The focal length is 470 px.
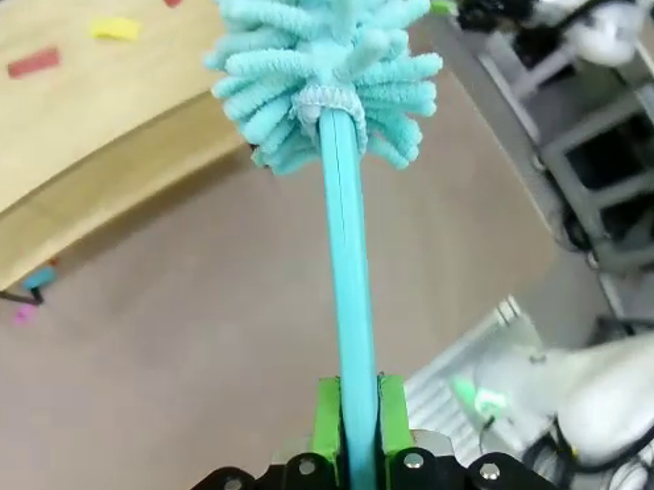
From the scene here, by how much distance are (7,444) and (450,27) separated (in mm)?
2366

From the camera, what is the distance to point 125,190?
0.511 meters

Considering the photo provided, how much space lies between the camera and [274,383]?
0.674 metres

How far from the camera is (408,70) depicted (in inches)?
5.52

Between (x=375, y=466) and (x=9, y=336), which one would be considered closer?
(x=375, y=466)

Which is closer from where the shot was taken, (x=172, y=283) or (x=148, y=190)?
(x=148, y=190)

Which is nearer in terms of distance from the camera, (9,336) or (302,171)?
(9,336)

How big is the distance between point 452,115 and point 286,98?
2.546ft

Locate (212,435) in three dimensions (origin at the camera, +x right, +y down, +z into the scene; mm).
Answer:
(-165, 272, 635)

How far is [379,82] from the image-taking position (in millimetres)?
140

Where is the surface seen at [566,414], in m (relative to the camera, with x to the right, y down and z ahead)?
(0.342, 0.237, 0.592)

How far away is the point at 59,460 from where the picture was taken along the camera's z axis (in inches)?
22.33

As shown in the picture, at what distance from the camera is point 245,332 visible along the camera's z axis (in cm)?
67.7

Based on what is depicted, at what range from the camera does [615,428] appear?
0.518 metres

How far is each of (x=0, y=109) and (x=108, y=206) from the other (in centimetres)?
19.6

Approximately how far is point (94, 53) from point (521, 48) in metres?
2.213

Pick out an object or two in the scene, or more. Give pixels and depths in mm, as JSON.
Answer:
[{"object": "teal duster", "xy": [318, 50], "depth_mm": 133}]

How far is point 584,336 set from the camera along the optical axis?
1988 mm
